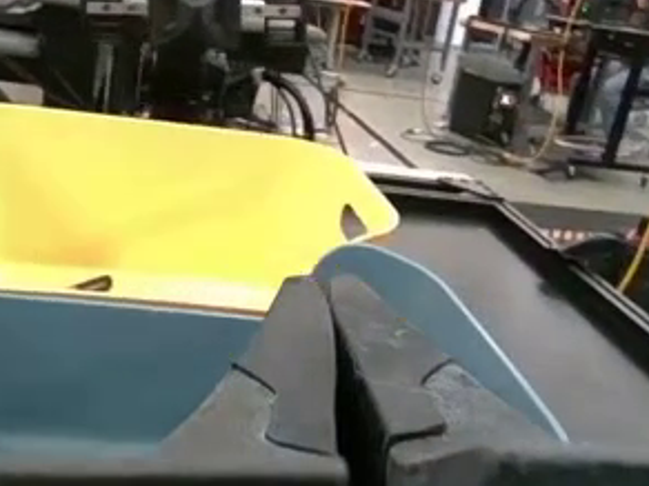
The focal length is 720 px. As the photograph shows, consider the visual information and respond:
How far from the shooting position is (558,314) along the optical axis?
660 millimetres

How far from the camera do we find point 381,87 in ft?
17.46

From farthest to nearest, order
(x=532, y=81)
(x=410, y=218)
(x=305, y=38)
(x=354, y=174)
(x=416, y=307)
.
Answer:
(x=532, y=81)
(x=410, y=218)
(x=305, y=38)
(x=354, y=174)
(x=416, y=307)

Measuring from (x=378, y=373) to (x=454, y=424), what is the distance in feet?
0.04

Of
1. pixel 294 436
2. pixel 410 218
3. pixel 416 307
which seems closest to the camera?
pixel 294 436

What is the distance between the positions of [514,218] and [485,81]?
415.1 centimetres

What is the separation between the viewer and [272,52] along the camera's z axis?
1.986 feet

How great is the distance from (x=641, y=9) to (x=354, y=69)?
1.93 metres

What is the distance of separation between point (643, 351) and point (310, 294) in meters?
0.59

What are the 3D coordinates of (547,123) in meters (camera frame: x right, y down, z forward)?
(1.423, -0.785, 4.785)

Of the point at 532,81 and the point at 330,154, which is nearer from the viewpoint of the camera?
the point at 330,154

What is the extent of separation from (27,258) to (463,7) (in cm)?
528.0

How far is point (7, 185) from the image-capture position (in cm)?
49.7

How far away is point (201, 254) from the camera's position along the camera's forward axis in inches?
21.77

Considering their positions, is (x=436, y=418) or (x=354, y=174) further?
(x=354, y=174)

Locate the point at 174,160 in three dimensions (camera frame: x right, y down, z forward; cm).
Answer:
(-11.2, -6.1, 52.3)

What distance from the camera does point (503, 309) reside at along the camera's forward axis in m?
0.65

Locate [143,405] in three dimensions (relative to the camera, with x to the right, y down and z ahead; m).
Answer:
(-0.092, 0.081, 0.361)

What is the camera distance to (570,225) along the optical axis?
11.673 feet

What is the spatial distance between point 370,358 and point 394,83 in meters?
5.44

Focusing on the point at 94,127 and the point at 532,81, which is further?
the point at 532,81

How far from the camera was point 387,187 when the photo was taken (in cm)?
84.6

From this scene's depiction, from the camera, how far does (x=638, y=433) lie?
509mm
